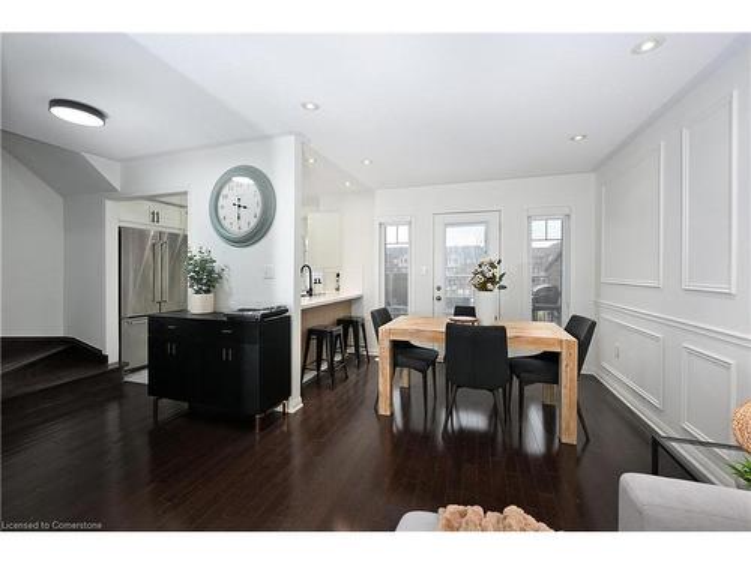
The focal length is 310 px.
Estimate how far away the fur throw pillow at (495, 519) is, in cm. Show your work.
Edges: (437, 527), (551, 528)
True size ≈ 31.2 cm
Size in pixels = √((551 − 437)² + (528 − 527)²) = 114 px
Distance from the camera = focal length × true size ÷ size in pixels = 310 × 31.2 ÷ 114 = 84.8 cm
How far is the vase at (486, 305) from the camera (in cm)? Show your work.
Edges: (486, 290), (486, 325)
True size ≈ 30.8 cm
Size in pixels = 325 − 290 = 35 px
Distance from the camera = focal length × true size ÷ size in pixels = 310 × 30.8 ÷ 35 = 272.8 cm
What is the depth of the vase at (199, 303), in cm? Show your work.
Edges: (187, 302), (214, 302)
True size ≈ 25.5 cm
Size in pixels = 214 − 187 = 27 px
Distance from the camera = focal length × true size ÷ size in pixels = 310 × 25.5 ÷ 27 = 292.8 cm
